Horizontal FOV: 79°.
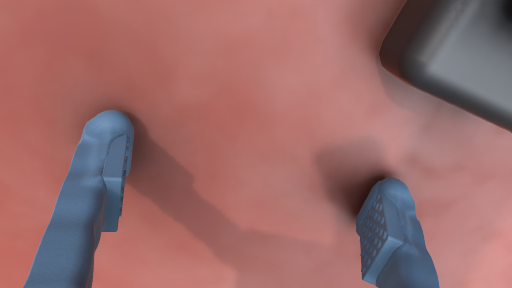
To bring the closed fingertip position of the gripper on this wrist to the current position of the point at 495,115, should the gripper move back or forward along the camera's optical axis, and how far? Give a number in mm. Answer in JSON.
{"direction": "back", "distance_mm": 41}

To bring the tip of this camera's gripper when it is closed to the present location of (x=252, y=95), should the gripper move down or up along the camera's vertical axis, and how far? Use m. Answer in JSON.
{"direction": "up", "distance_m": 0.031}

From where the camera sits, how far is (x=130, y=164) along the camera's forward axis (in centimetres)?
12.6

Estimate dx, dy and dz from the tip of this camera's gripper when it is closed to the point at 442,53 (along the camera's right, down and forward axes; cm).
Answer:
(5.1, -3.7, -5.1)

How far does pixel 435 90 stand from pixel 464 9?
0.022 m

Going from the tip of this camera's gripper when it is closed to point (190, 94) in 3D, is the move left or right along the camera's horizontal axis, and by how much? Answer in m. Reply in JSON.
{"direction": "left", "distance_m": 0.024}

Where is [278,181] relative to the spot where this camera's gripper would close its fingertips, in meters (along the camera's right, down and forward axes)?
(0.011, 0.004, 0.003)

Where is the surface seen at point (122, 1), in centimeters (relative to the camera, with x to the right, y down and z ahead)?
(-4.5, -4.8, 10.5)

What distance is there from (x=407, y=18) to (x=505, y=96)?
36 millimetres

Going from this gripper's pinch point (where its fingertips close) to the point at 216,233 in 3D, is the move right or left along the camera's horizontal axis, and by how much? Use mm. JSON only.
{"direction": "left", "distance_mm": 18}

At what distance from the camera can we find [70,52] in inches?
4.43

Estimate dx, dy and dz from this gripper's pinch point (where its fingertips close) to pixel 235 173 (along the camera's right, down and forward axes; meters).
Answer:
(-0.008, 0.000, 0.001)

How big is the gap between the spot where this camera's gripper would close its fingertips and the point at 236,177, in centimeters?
0.8

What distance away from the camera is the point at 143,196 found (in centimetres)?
14.1

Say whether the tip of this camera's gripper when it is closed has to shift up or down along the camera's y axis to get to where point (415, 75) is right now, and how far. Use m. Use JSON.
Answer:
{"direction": "up", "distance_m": 0.032}

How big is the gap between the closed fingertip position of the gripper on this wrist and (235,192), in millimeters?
14

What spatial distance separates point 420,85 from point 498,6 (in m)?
0.025

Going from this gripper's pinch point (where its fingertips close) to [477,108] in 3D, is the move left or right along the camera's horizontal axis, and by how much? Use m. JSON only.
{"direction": "right", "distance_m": 0.067}

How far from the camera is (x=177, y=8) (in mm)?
106

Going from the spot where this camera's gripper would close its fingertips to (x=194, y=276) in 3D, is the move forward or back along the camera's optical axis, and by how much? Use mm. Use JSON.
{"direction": "forward", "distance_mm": 30}
